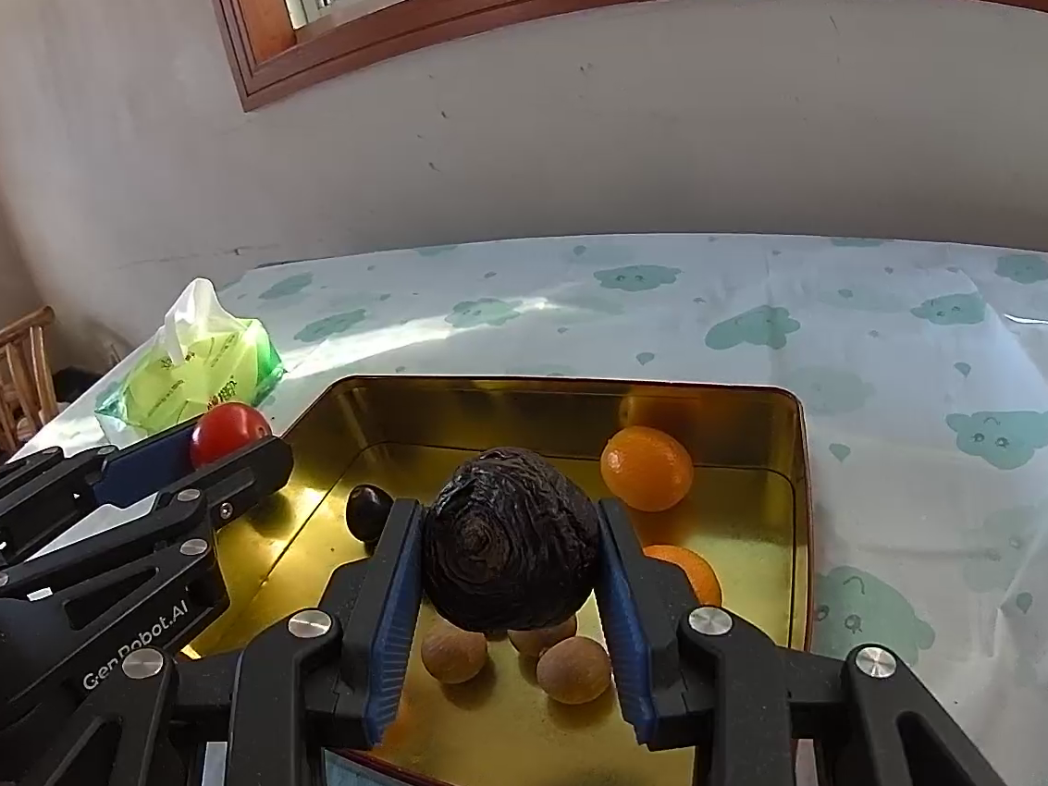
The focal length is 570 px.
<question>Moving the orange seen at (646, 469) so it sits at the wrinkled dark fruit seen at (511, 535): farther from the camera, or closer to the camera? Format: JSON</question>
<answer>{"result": "closer"}</answer>
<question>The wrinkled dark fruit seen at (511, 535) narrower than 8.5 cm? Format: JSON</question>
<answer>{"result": true}</answer>
